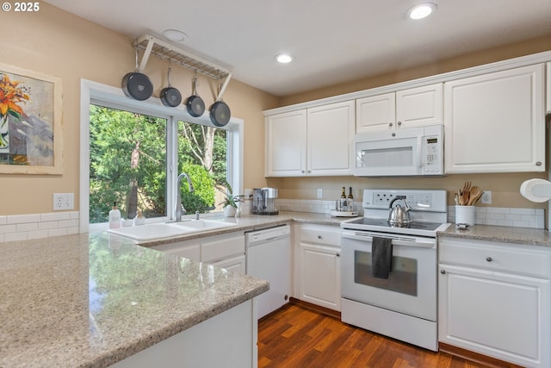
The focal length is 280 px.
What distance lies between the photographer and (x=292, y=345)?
6.90 feet

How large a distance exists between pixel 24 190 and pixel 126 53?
3.82ft

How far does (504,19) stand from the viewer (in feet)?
6.24

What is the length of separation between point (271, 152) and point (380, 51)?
5.02ft

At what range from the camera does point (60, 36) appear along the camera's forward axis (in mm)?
1770

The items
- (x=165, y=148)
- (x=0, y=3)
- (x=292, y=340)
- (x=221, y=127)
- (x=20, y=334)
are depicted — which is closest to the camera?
(x=20, y=334)

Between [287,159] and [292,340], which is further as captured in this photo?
[287,159]

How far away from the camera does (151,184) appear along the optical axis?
8.16ft

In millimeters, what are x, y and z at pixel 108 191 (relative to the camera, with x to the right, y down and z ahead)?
(-1311, 61, 2213)

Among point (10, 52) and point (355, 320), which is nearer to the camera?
point (10, 52)

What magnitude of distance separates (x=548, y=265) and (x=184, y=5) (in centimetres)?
272

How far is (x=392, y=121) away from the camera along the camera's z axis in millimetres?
2518

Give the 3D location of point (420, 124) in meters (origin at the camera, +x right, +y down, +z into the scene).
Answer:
(1.23, -0.50, 2.38)

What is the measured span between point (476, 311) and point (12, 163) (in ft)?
9.88

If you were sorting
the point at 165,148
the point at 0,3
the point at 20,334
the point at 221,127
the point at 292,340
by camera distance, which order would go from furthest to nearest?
the point at 221,127
the point at 165,148
the point at 292,340
the point at 0,3
the point at 20,334

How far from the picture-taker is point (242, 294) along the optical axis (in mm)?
842

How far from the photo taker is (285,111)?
3197mm

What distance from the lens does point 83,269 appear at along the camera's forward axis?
108 centimetres

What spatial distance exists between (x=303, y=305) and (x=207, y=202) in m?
1.41

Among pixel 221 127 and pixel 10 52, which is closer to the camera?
pixel 10 52

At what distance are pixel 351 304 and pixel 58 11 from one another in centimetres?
294

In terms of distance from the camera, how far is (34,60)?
5.49ft

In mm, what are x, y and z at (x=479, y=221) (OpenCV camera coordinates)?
(1707, 316, 2348)
